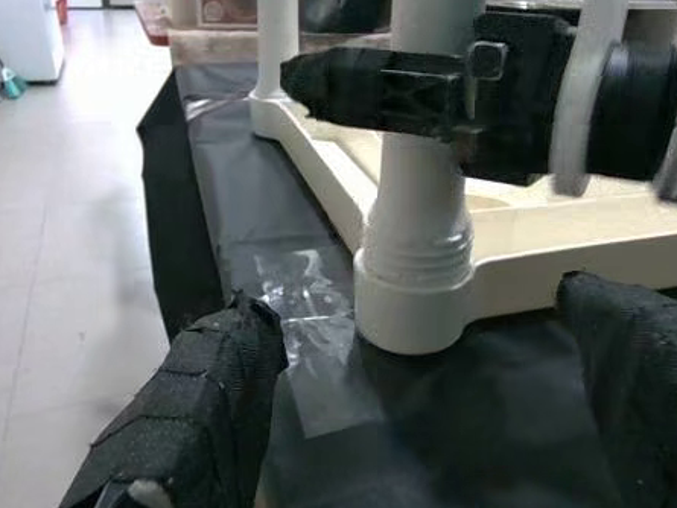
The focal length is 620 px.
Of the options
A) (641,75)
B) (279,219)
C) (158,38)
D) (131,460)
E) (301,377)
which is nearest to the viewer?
(131,460)

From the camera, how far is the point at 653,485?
0.235 feet

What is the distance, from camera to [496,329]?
0.280m

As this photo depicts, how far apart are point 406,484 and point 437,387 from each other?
0.168 ft

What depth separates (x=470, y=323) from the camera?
28.3 centimetres

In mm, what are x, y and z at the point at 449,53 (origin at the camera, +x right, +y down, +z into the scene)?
(38, -68, 206)

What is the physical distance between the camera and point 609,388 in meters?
0.084

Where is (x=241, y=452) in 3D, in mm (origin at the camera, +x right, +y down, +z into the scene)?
(-12, 25, 80)

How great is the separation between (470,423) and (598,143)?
111 millimetres

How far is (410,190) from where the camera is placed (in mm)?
232

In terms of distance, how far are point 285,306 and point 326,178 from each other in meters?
0.114

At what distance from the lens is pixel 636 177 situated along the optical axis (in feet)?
0.606

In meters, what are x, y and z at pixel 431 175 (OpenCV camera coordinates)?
(0.034, -0.029, 0.226)

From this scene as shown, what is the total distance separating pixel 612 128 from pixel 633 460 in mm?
125

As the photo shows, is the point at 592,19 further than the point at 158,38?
No

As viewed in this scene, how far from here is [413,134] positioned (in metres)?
0.216

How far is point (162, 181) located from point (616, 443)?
31.51 inches

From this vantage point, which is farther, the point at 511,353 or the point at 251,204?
the point at 251,204

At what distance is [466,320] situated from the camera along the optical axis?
27.6 cm

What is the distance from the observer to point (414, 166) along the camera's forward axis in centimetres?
22.6

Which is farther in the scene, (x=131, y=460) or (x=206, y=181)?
(x=206, y=181)

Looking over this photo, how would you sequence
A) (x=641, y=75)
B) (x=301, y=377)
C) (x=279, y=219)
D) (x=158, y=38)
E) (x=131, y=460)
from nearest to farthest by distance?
(x=131, y=460)
(x=641, y=75)
(x=301, y=377)
(x=279, y=219)
(x=158, y=38)
